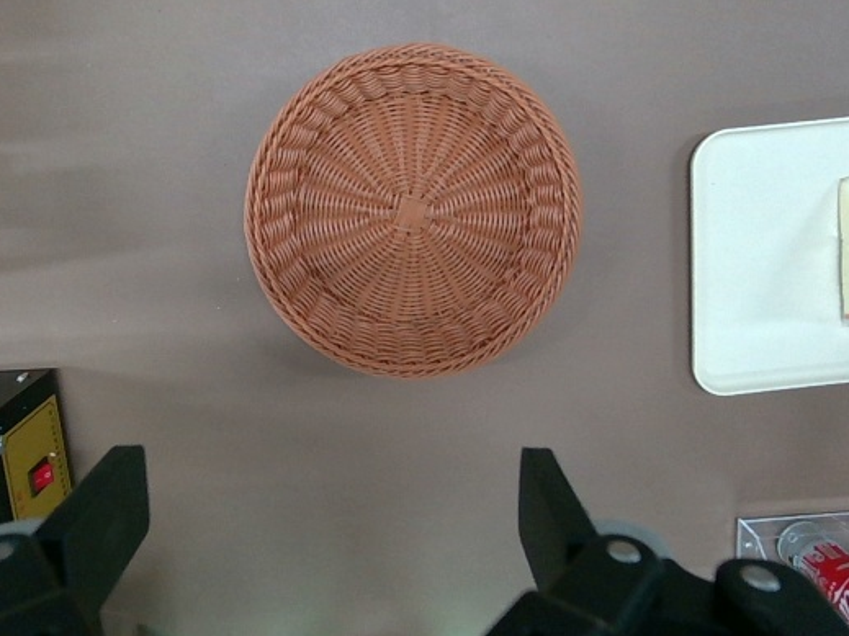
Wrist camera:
is the basket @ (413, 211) on the gripper's right side
Answer: Yes
How far does the arm still need to advance before the fingertips are even with the basket?
Answer: 43.8 centimeters
Vertical misalignment, gripper frame, to the basket: how much and which way?
Answer: Up 1.9 centimeters
